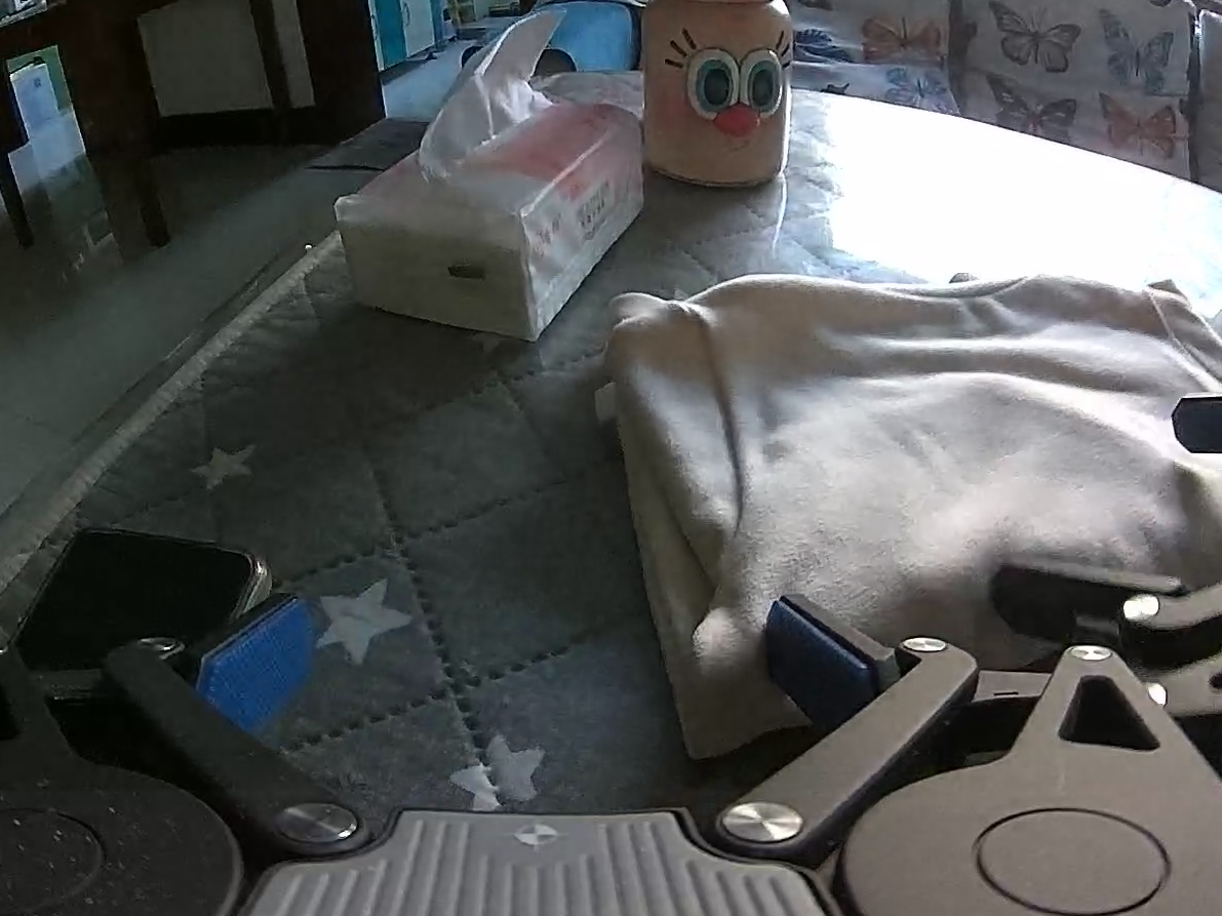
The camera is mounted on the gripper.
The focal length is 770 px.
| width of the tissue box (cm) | 7 |
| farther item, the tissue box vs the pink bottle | pink bottle |
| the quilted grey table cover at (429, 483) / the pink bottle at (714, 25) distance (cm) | 26 |
